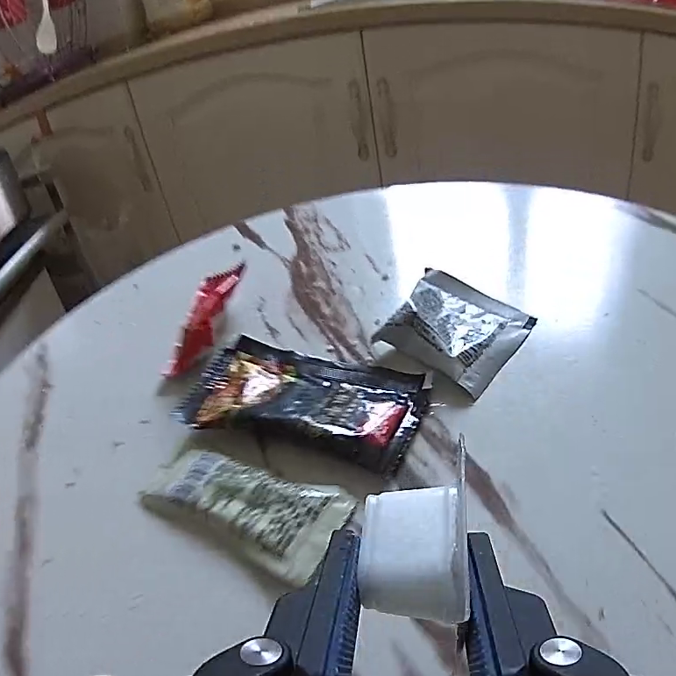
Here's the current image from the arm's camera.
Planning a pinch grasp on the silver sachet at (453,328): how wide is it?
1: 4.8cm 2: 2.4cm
1

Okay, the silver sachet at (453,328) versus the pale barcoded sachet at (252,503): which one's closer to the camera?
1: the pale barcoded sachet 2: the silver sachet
1

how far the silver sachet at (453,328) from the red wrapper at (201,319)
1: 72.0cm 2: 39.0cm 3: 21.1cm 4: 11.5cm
4

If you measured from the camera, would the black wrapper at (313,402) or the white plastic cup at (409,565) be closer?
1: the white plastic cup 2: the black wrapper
1

